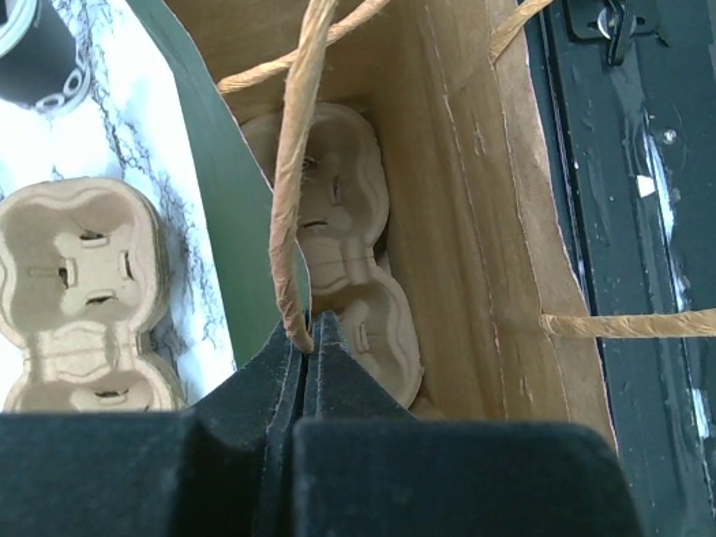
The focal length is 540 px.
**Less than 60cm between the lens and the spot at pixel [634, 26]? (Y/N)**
Y.

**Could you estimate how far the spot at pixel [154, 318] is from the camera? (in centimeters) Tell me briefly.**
Somewhere near 33.0cm.

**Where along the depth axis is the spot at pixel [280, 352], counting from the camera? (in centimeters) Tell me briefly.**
11.0cm.

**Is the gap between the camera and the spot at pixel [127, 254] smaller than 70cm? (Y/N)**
Y.

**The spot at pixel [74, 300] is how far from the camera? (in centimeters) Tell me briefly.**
I'd estimate 35.6cm.

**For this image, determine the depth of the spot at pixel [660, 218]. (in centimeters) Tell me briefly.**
Roughly 41.3cm from the viewpoint.

